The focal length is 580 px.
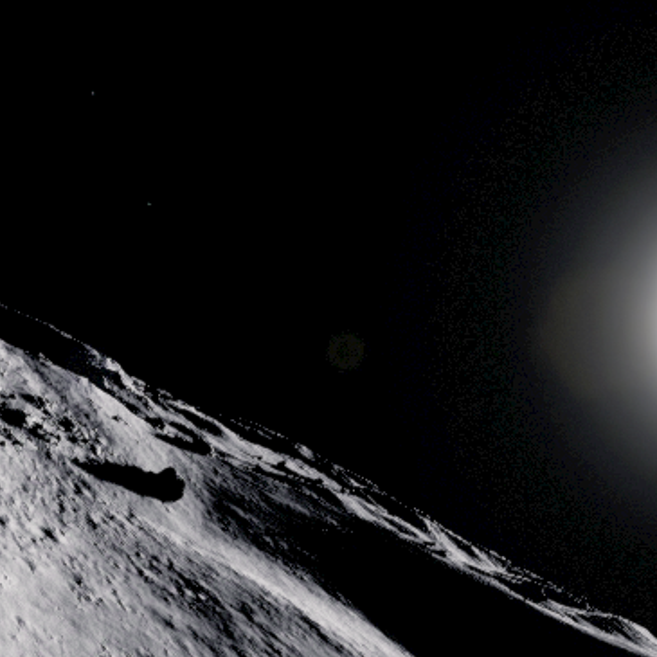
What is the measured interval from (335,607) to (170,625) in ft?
84.1

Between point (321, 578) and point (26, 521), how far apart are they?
34.4m

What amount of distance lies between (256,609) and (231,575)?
5729 mm

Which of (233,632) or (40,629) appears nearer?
(40,629)

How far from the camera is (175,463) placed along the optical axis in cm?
6327

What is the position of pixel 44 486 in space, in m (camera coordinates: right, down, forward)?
(-18.67, 10.51, 34.58)

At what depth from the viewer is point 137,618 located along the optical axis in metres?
24.5

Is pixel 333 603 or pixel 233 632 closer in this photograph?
pixel 233 632

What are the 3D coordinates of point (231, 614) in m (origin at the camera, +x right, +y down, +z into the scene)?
(-5.63, 16.36, 31.20)

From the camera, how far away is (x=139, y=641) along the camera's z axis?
73.9 ft

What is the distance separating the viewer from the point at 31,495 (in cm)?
3162

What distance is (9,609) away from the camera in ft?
60.6

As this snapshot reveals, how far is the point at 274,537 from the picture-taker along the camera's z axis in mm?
59711

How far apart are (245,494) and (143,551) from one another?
3545cm

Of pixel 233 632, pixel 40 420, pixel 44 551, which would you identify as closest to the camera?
pixel 44 551

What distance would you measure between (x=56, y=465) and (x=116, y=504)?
5.42 metres

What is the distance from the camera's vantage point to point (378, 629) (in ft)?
160

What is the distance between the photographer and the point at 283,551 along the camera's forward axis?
5700 cm

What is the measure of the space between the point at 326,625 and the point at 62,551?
2086cm

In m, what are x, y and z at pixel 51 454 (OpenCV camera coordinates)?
(-21.43, 9.88, 40.95)

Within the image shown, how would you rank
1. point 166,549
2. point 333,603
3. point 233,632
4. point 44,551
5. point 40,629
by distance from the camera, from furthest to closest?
point 333,603 > point 166,549 > point 233,632 > point 44,551 > point 40,629

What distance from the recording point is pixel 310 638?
3449 centimetres

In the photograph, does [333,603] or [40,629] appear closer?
[40,629]
